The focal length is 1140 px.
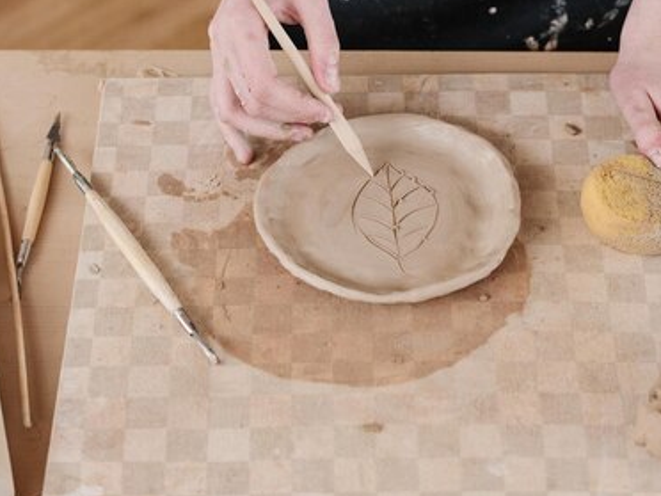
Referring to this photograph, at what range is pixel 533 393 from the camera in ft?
3.32

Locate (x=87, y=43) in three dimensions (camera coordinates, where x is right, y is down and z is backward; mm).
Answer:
(-506, -428, -2442)

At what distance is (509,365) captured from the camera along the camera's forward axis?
103cm

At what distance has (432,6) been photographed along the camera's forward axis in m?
1.52

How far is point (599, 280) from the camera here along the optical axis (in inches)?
42.7

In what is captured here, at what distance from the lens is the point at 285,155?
117 centimetres

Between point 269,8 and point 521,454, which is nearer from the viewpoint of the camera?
point 521,454

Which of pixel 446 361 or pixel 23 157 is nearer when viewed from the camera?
pixel 446 361

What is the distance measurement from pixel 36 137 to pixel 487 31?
631 millimetres

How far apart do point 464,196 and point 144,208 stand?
0.32 metres

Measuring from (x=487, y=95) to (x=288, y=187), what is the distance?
0.82 ft

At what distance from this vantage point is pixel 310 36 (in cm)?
121

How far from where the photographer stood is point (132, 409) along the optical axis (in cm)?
102

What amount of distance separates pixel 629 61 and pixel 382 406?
19.5 inches

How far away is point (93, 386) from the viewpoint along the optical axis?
40.9 inches

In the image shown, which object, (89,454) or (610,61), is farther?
(610,61)

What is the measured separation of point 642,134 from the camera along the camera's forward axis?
1160mm

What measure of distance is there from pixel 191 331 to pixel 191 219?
142mm

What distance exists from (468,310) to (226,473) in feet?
0.88

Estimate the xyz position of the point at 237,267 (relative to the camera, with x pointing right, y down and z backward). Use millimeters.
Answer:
(-90, 19, -1111)

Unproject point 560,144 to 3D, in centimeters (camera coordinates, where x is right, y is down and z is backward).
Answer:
(24, -11, -119)
